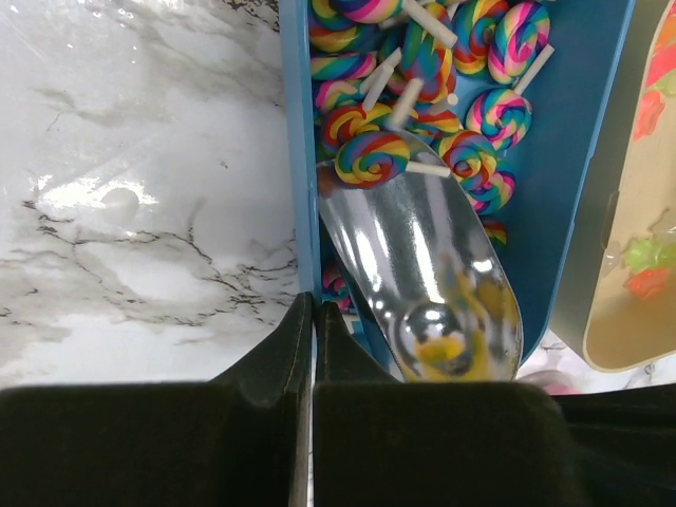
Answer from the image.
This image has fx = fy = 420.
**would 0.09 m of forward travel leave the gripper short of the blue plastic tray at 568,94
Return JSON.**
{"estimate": false}

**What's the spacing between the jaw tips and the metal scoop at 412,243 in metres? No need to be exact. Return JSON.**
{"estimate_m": 0.04}

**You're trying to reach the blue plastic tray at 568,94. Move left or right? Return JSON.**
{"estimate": "right"}

